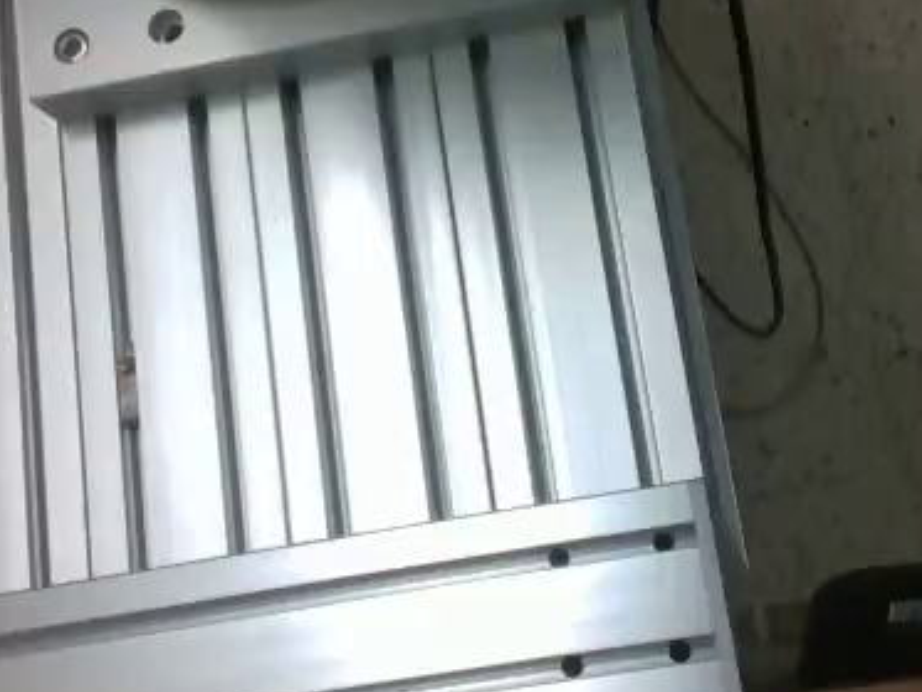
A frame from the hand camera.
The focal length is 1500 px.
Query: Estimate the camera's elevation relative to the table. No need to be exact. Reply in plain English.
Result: The camera is at 422 mm.
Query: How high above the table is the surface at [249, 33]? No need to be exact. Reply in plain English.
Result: It's 23 mm up.
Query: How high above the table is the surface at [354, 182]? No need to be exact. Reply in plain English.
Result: Its height is 0 mm.
